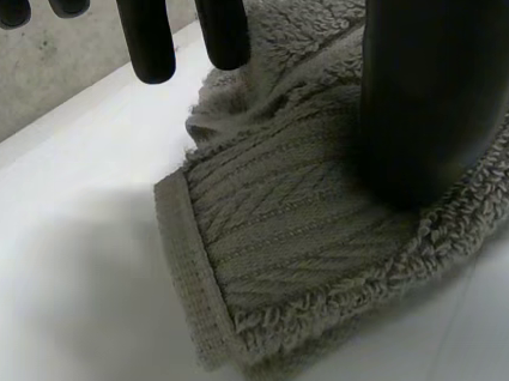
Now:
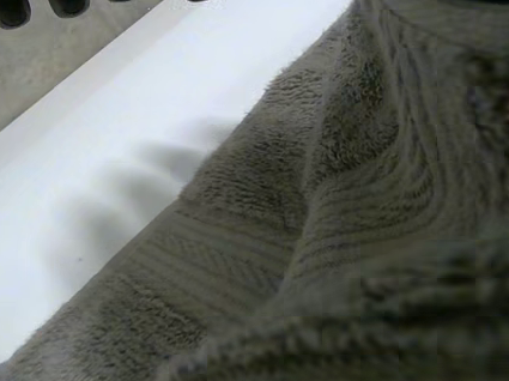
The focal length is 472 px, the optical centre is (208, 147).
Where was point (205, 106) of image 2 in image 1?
out of view
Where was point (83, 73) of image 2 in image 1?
out of view
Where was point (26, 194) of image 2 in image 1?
out of view
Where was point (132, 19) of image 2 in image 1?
out of view
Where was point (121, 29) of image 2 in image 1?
out of view
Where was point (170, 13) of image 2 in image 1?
out of view
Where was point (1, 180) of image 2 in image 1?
out of view
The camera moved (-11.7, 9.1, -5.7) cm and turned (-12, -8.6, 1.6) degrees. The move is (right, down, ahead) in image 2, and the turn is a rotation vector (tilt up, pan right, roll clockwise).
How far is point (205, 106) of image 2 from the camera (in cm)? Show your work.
Match in image 1: out of view, so can't triangulate
Estimated depth ≈ 37.4 cm
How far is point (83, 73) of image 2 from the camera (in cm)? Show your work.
Match in image 1: out of view, so can't triangulate
Estimated depth ≈ 54.1 cm
